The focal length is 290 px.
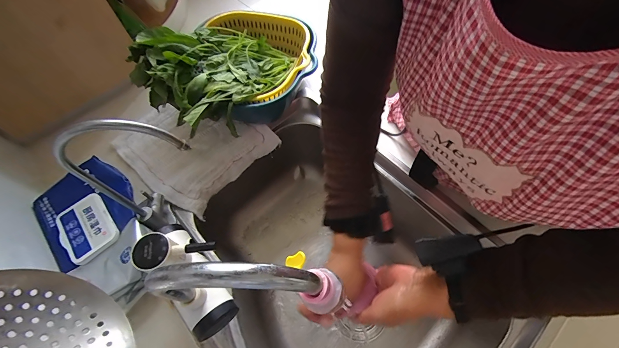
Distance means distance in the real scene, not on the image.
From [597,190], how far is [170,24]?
811 millimetres

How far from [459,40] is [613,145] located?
4.20 inches

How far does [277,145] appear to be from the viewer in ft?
1.90

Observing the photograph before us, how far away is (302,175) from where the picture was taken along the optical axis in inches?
28.10

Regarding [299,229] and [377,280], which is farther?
[299,229]

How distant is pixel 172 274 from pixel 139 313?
0.28m

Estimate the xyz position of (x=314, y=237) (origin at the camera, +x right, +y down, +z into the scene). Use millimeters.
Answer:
(12, 141, 645)

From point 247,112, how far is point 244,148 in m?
0.08

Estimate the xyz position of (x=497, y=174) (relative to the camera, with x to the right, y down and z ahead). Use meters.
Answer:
(0.148, 0.000, 0.229)

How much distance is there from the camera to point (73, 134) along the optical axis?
25.9 cm

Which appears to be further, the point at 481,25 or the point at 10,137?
the point at 10,137

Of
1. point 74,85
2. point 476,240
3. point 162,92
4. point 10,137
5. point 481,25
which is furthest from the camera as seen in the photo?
point 74,85

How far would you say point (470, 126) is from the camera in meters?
0.22

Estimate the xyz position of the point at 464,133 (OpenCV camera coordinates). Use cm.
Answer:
(12.3, -3.2, 23.1)

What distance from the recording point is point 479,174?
249mm

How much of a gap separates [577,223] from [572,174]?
0.06 meters

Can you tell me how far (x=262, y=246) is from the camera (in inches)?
25.01

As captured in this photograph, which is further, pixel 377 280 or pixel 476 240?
pixel 377 280

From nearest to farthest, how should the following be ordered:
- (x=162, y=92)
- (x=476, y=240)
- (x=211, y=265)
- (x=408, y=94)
(x=211, y=265) → (x=408, y=94) → (x=476, y=240) → (x=162, y=92)

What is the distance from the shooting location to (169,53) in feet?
1.42

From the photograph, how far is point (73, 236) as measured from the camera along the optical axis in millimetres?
408

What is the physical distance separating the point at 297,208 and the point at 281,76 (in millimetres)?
299

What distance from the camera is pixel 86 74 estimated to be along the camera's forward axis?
2.007 ft
